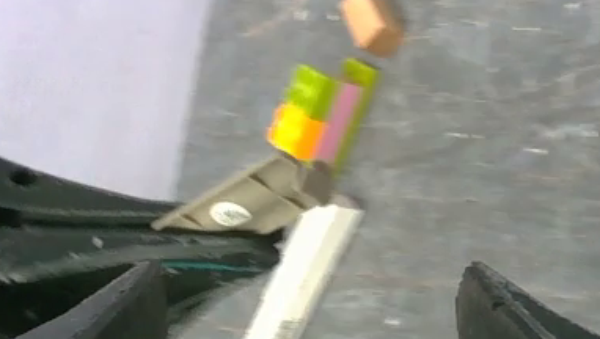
[request] Would you say the spot at (470, 206) lies more than 80 cm from where the camera is?
(1) Yes (2) No
[reply] 2
[request] How far away does the spot at (283, 239) sit from the point where this was shot?
(1) 41.0 cm (2) 20.6 cm (3) 29.0 cm (4) 14.6 cm
[reply] 2
[request] Less than 50 cm between the lens and the spot at (208, 82)?
(1) Yes (2) No
[reply] 2
[request] By how much does the camera's distance to the spot at (253, 137) exceed its distance to the spot at (135, 280)?
(1) 74.4 cm (2) 49.9 cm (3) 110.7 cm
[reply] 2
[request] What distance separates the spot at (98, 242) from the camera?
(1) 19.8 cm (2) 9.1 cm
[reply] 1
